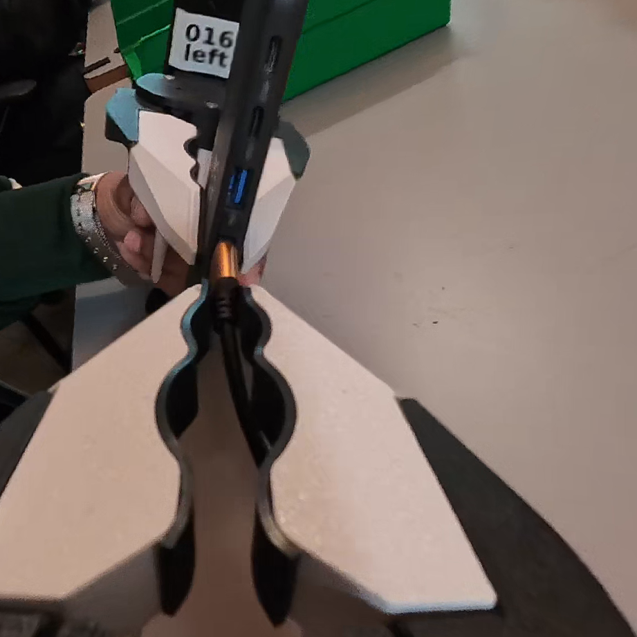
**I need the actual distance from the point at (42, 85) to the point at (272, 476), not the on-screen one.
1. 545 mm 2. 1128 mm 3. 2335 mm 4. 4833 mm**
2

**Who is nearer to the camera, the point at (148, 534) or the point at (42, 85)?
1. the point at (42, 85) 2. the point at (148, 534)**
2

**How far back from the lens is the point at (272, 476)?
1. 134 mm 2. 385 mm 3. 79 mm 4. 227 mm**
3

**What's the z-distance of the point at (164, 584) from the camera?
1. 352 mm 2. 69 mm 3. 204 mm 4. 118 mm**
2

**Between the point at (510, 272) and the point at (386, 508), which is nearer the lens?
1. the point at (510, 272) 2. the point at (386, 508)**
2

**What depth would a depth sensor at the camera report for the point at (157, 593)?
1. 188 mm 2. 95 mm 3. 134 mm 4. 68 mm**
4

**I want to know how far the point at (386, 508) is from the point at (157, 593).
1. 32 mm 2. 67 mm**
1

